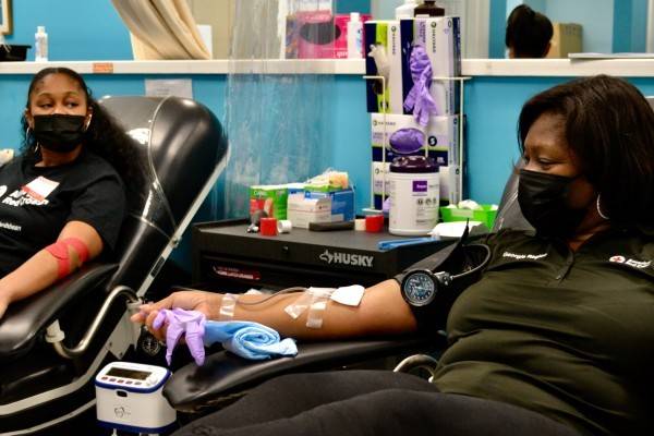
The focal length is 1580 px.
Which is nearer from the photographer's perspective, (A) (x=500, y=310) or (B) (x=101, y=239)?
(A) (x=500, y=310)

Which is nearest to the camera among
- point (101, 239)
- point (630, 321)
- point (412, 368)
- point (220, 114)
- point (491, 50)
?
point (630, 321)

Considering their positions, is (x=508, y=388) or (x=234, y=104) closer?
(x=508, y=388)

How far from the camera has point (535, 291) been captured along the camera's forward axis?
282 centimetres

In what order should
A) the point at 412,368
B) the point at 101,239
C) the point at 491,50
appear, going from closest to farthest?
the point at 412,368
the point at 101,239
the point at 491,50

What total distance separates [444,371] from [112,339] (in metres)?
1.41

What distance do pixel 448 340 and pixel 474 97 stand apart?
1.38 m

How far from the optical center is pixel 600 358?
2.59 m

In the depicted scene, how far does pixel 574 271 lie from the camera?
2.83 metres

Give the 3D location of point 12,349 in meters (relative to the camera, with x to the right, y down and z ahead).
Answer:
(-0.66, 0.27, 3.29)

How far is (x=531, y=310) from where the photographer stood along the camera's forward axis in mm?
2768

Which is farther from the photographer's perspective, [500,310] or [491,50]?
[491,50]

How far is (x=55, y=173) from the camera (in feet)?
14.1

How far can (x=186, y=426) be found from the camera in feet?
7.41

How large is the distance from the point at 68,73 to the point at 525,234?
174 cm

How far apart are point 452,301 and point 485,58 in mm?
1725

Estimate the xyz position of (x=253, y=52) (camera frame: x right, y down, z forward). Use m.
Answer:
(-0.22, -0.49, 4.66)

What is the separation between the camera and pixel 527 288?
2.85 m

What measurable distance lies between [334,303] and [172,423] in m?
0.62

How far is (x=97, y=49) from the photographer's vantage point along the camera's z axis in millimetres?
7298

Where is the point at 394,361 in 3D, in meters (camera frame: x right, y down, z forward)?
(0.15, 0.32, 3.55)

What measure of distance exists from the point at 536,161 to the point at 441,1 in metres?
2.19

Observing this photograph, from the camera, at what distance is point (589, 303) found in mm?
2678
